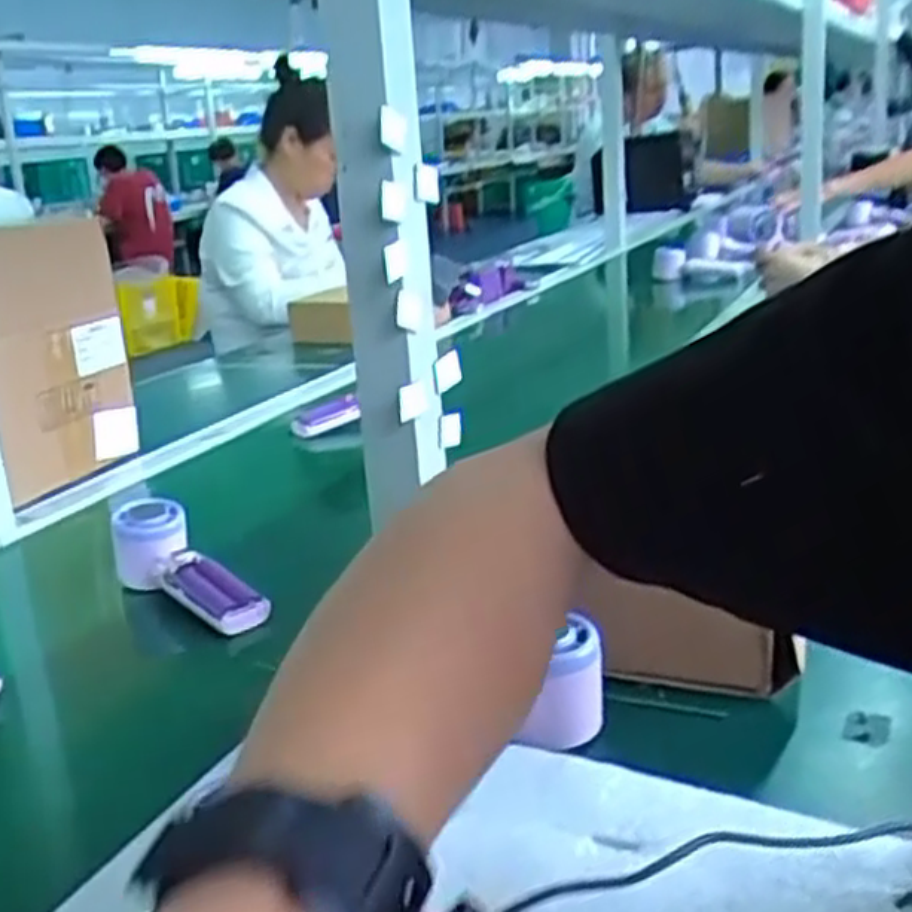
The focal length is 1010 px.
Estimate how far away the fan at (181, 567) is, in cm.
75.6
